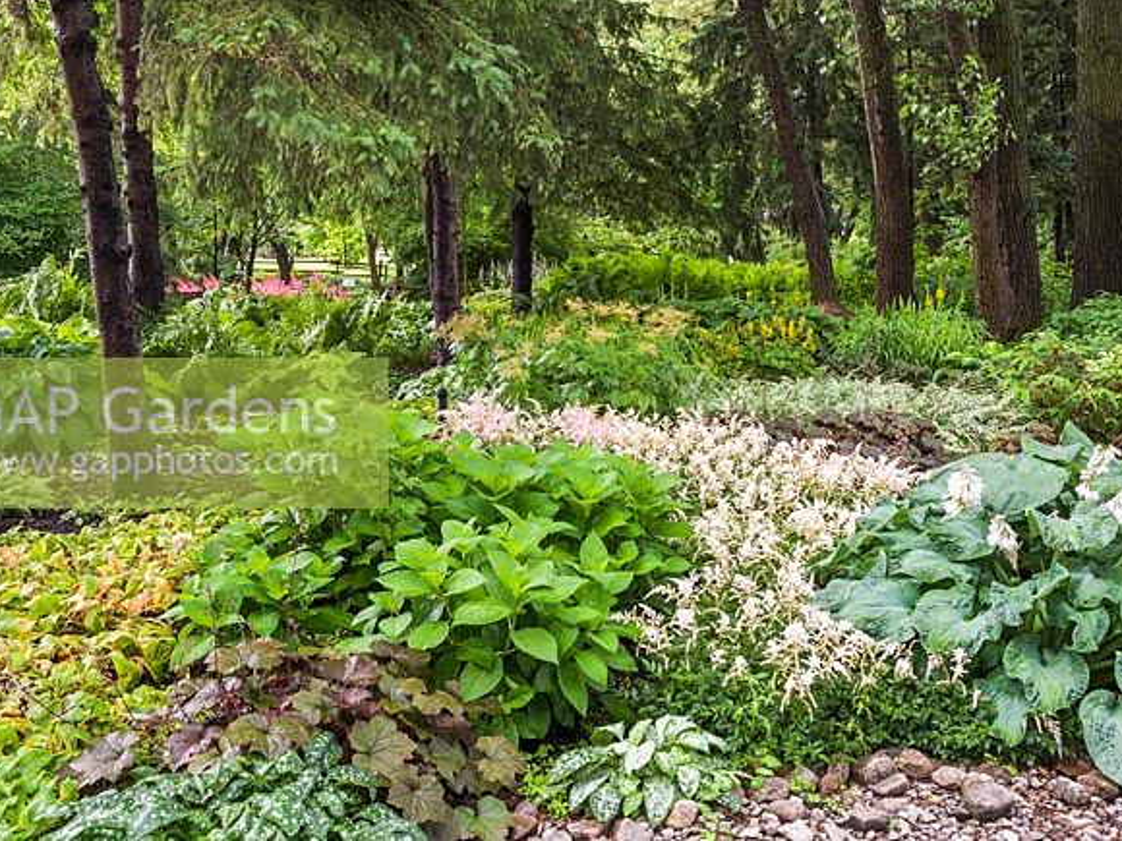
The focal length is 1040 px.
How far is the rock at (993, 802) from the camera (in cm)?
234.4
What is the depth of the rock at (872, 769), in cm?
247.3
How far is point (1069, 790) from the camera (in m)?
2.42
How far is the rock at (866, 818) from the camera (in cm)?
230.1
